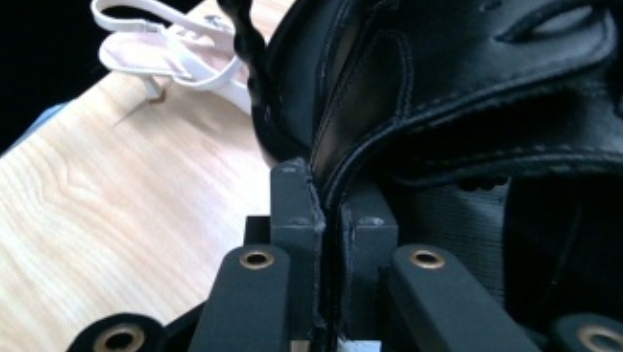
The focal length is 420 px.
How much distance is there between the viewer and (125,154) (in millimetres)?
374

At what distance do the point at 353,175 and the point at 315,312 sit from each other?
31 mm

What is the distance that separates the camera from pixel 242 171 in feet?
1.139

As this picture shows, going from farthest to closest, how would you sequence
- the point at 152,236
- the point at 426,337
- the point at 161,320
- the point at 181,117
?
the point at 181,117 → the point at 152,236 → the point at 161,320 → the point at 426,337

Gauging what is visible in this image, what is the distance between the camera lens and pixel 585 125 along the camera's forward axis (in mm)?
83

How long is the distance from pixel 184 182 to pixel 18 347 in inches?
6.69

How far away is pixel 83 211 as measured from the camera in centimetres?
34.4

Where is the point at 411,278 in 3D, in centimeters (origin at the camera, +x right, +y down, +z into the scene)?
(1.7, 1.7, 7.2)

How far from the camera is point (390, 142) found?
3.58 inches

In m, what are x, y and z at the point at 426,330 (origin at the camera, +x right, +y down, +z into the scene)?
(0.017, 0.023, 0.064)

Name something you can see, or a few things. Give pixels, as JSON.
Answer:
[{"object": "twisted black cord", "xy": [248, 29]}, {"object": "black lace-up shoe", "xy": [499, 87]}]

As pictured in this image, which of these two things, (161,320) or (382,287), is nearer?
(382,287)

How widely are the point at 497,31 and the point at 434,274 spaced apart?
0.182 feet

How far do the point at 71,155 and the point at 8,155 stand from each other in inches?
2.89

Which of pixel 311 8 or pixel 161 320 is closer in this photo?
pixel 311 8

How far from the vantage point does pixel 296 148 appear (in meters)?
0.226

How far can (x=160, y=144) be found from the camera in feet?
1.227

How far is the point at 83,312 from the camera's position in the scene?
0.296 meters
